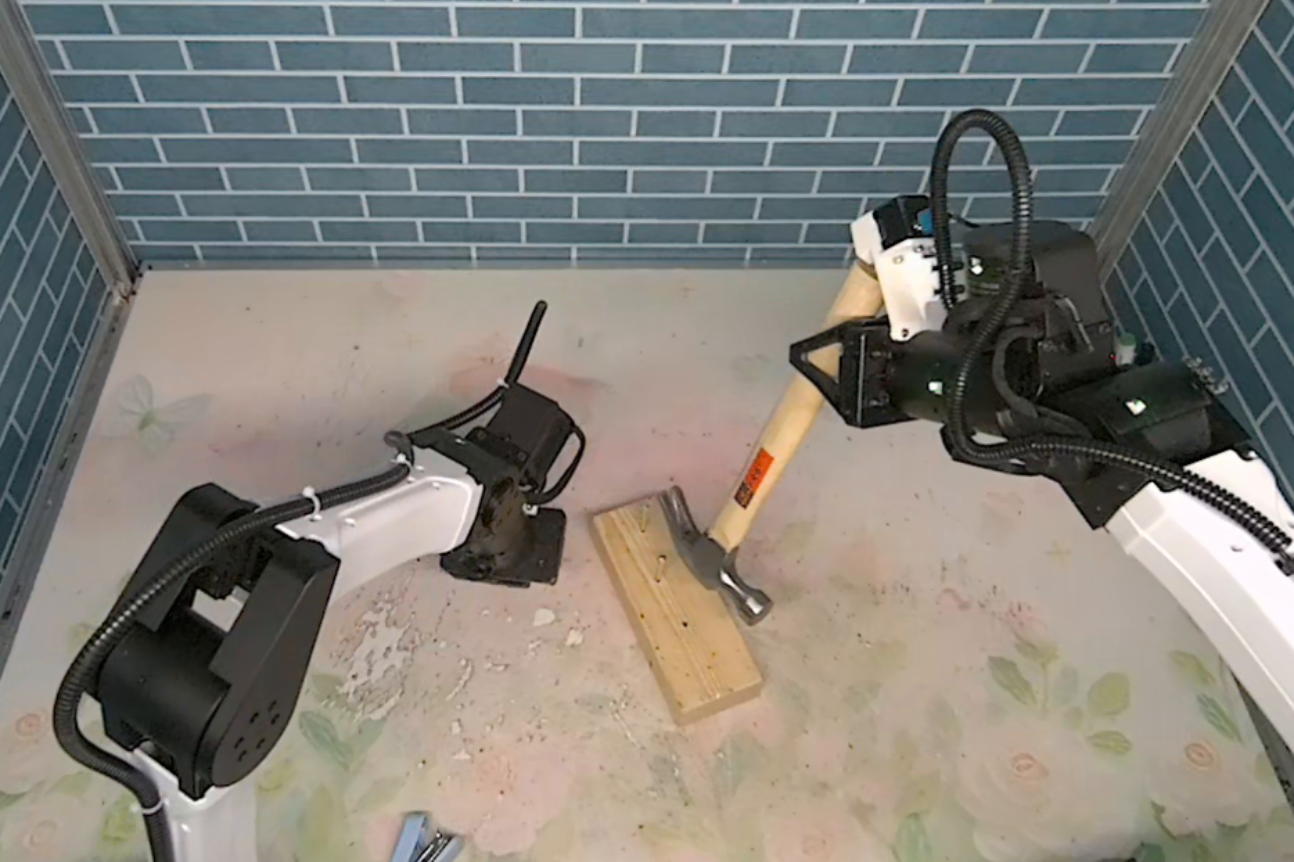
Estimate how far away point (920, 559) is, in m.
0.99
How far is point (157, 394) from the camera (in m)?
1.11
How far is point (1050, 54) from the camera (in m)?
1.05
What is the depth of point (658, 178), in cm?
117.3
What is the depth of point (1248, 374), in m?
0.99
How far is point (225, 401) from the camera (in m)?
1.11
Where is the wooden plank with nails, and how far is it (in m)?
(693, 634), 0.898 m
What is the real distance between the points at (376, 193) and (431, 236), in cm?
8.9
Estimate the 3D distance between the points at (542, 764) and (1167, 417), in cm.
57.2
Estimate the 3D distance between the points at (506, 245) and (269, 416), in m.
0.35
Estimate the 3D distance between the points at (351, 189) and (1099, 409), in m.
0.88
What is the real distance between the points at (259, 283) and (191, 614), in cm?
73.6
